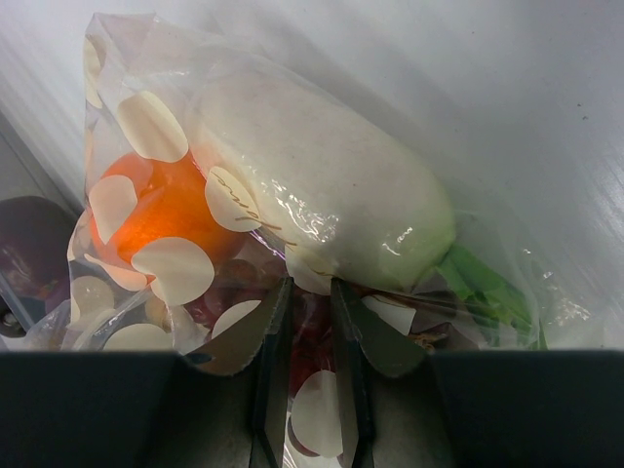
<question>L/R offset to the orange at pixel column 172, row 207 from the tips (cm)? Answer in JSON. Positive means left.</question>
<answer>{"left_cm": 5}</answer>
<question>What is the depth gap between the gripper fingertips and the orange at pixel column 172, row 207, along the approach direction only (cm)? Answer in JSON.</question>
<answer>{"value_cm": 2}</answer>
